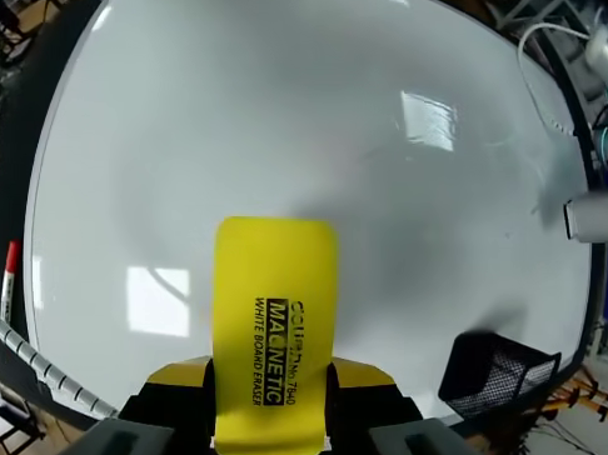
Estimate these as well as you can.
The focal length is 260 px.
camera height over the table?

19.7 cm

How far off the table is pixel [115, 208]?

0.0 cm

